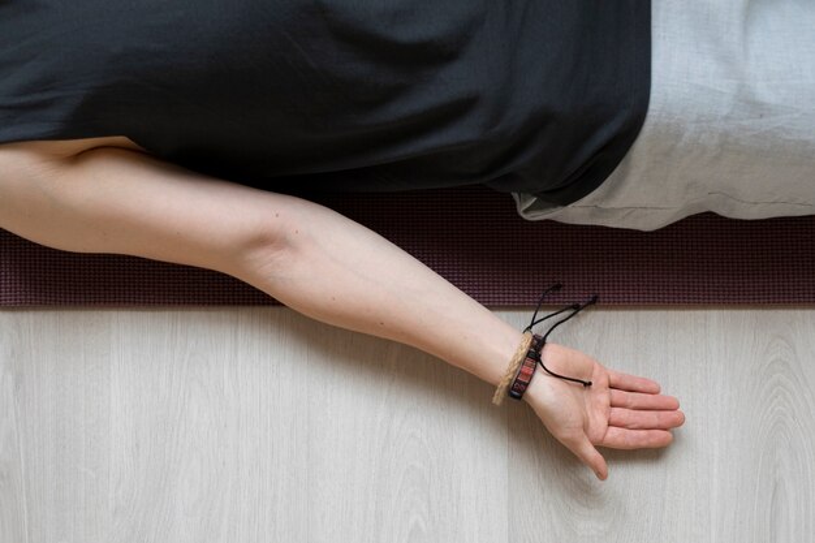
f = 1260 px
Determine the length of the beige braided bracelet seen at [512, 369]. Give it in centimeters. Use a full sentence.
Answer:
The estimated length of the beige braided bracelet seen at [512, 369] is 8 cm.
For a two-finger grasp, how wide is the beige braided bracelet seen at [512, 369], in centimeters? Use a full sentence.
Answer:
The beige braided bracelet seen at [512, 369] is roughly 1 cm across.
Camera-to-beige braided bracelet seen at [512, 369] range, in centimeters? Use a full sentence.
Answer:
The photo places the beige braided bracelet seen at [512, 369] at a depth of 126 cm.
